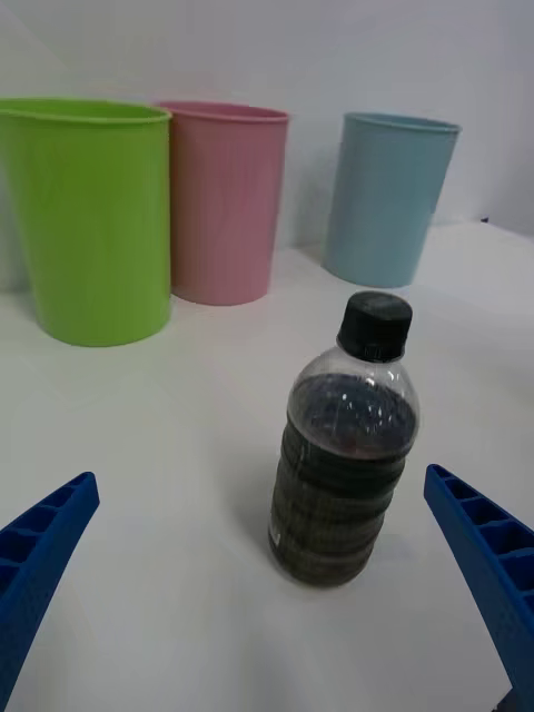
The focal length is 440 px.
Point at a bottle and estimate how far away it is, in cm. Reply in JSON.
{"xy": [345, 456], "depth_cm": 20.5}
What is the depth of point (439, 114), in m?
0.795
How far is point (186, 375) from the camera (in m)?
0.440
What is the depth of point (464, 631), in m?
0.252
